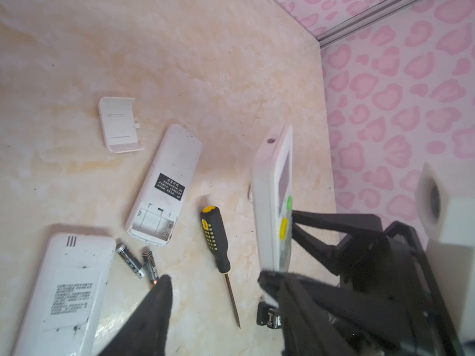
> If image x increased to the left instead, would the x of the long remote minus the x of the white remote control be negative or positive?
positive
> Nudge the white remote control a little rightward in the picture: are the long remote and the white remote control then closer together or further apart?
further apart
> Should a person facing the camera turn left to look at the white battery cover at (118, 125)?
no
